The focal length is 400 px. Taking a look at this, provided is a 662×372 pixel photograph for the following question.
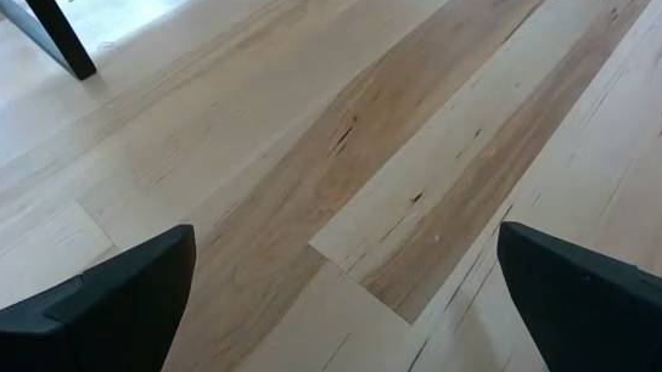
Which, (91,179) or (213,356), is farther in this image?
(91,179)

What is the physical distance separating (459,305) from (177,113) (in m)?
0.150

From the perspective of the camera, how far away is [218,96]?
0.194 meters

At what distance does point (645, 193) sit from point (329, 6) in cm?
18.4

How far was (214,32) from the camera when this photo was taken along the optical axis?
8.91 inches

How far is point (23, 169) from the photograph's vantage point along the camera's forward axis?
17.1 cm

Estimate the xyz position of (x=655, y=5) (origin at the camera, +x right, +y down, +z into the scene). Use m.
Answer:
(0.178, -0.099, 0.222)

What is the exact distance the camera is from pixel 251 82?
7.83 inches

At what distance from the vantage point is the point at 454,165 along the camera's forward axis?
16.3 centimetres

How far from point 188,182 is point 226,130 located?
3.2 cm

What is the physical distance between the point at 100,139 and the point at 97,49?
3.08 inches

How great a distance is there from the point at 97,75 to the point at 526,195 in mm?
220

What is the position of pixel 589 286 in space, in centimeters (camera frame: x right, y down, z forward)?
(4.9, 1.9, 7.8)

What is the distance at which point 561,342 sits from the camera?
87 mm

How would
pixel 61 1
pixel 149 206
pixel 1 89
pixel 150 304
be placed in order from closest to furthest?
1. pixel 150 304
2. pixel 149 206
3. pixel 1 89
4. pixel 61 1

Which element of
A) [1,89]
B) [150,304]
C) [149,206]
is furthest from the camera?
[1,89]

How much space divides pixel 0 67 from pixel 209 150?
15.6cm

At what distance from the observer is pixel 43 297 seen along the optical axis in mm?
65

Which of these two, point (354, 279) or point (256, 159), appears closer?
point (354, 279)

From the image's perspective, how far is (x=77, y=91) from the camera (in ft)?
0.658

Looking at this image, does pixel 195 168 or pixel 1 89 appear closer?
pixel 195 168

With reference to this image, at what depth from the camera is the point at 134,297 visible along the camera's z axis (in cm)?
7.5

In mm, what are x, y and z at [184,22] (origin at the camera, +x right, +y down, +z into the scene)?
(-90, -101, 234)
